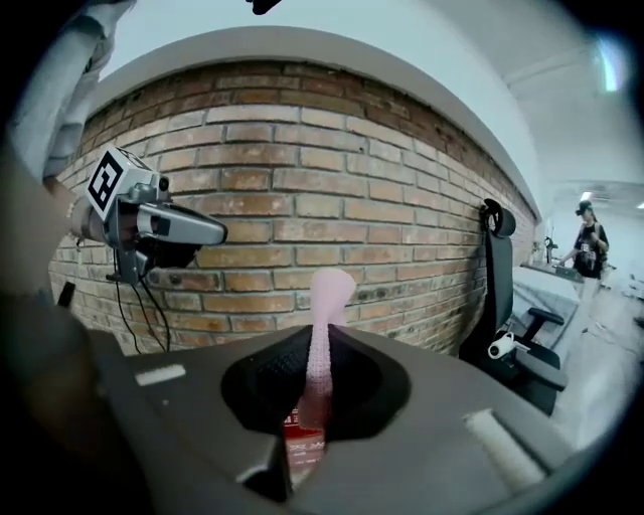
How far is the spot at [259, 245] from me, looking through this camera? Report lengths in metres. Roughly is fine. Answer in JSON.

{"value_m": 0.34}

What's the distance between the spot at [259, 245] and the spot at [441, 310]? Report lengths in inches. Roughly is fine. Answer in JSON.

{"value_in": 30}

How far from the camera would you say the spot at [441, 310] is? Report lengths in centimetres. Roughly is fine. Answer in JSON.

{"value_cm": 54}

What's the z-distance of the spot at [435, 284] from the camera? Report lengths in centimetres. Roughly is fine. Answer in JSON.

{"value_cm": 50}

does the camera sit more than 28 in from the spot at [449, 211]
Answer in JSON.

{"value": false}

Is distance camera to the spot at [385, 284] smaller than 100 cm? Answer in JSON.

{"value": true}

